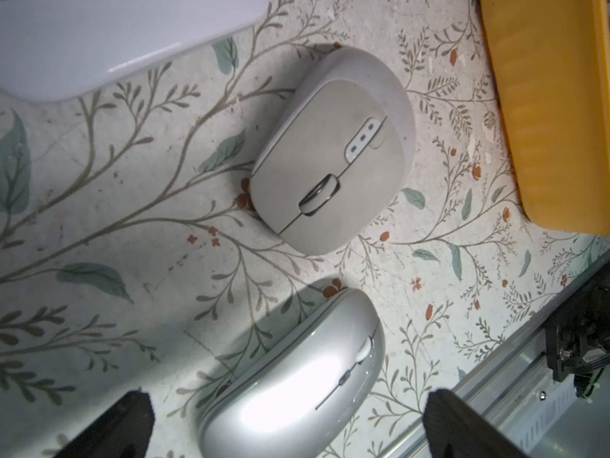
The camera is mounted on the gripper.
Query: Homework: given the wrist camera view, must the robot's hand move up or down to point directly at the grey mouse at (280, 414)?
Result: down
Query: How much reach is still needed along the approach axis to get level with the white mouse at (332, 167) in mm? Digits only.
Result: 58
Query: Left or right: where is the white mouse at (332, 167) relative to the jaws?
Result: right
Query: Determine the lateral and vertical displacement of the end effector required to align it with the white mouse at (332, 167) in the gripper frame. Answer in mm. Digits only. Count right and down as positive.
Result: 20, -58
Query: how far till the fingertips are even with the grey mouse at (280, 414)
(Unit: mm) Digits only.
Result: 21
